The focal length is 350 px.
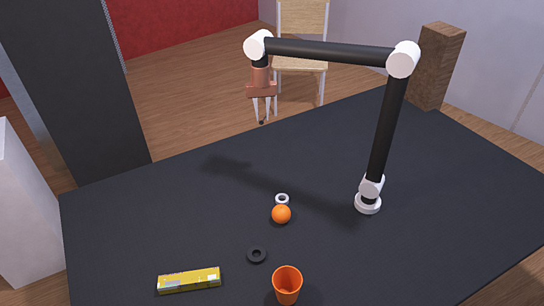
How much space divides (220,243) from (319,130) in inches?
30.84

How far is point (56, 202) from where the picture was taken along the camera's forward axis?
2038 millimetres

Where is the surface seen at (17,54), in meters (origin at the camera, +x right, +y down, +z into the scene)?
(-1.082, -0.417, 1.506)

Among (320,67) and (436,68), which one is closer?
(436,68)

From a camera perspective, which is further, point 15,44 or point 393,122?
point 15,44

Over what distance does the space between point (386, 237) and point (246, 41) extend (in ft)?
2.759

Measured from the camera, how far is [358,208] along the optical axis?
1.361m

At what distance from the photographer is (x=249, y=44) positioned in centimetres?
115.9

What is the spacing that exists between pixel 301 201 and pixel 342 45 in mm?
638

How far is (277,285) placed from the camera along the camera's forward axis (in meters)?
1.107

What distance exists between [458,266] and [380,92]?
3.655 feet

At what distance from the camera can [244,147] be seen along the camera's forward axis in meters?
1.679

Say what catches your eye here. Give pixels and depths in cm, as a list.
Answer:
- cup (287, 284): 112.9 cm
- box (189, 280): 111.7 cm

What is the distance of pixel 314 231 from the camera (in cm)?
130.3

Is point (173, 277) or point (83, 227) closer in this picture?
point (173, 277)

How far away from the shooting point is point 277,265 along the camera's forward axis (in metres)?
1.197

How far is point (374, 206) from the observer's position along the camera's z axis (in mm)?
1340

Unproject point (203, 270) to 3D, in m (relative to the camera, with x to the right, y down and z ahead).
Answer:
(-0.223, 0.380, 1.144)
